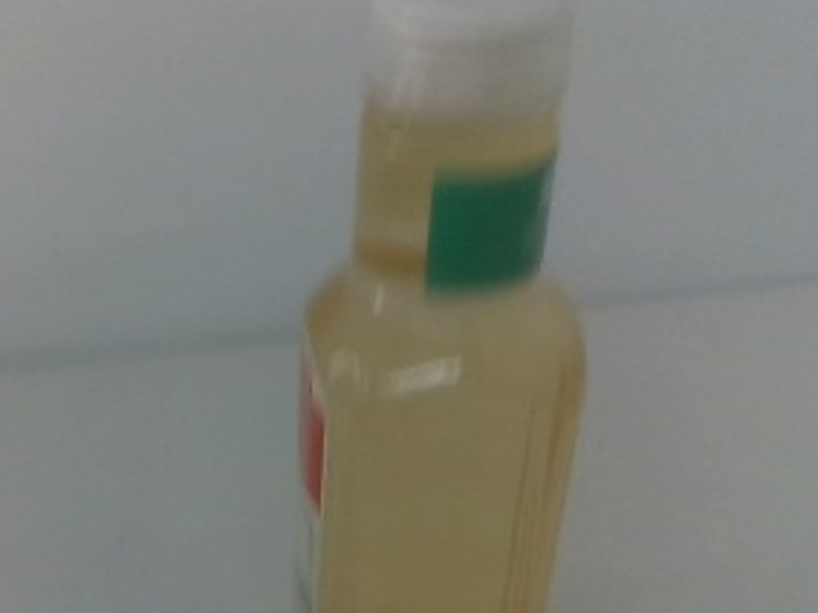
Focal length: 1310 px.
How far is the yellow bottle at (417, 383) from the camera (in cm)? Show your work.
Physical size ≈ 6.3 cm
Edges: (301, 379), (584, 389)
Size in the image = √((584 - 301)² + (389 - 379)²) = 283 px
Depth = focal length × physical size / size in the image = 1310 × 6.3 / 283 = 29.2 cm
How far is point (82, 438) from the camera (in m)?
0.506
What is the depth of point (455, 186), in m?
0.262
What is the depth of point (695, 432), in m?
0.513
